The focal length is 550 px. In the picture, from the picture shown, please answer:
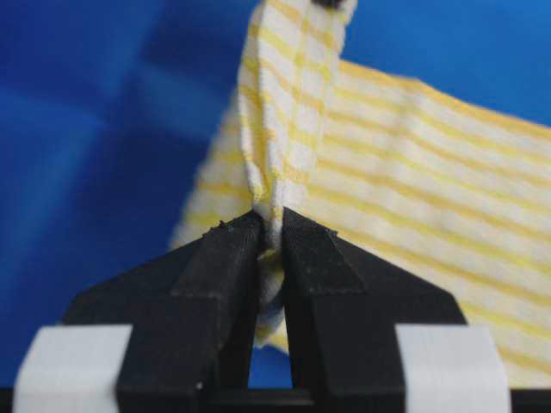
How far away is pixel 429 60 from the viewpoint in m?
0.27

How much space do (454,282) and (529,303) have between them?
1.29 inches

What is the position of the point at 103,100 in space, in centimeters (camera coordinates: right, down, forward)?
(-7.5, -4.7, 25.2)

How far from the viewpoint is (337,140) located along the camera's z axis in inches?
9.81

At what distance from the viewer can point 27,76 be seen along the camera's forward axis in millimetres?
255

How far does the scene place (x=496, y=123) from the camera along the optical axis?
0.840 ft

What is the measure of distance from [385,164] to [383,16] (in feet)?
0.27

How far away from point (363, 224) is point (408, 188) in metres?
0.03

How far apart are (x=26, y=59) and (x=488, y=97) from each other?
0.724 ft

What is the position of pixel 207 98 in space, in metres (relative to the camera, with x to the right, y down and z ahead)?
(-0.027, -0.049, 0.254)

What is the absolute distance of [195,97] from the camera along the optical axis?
0.835 feet

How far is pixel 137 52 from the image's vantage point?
0.26 m

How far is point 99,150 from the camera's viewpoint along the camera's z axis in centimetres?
24.3

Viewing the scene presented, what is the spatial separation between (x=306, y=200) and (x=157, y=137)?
0.07 m

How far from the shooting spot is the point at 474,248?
0.778ft

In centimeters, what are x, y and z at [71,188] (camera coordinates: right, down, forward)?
(-8.4, -0.6, 23.6)

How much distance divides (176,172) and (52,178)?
53 millimetres

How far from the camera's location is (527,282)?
233 millimetres
